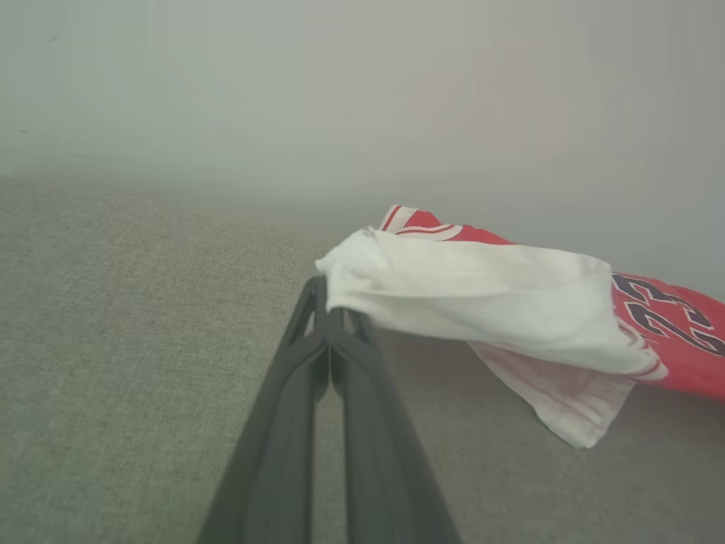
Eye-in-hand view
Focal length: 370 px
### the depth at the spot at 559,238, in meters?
It's roughly 0.481 meters from the lens.

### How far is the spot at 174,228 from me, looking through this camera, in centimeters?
It's 26.8 centimeters away.

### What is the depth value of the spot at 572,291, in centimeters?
14.5 centimeters.

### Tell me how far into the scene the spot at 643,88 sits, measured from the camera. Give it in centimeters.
Approximately 35.6 centimeters.

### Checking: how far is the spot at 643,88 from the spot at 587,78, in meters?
About 0.057 meters, straight-line.

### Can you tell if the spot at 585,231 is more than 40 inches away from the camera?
no

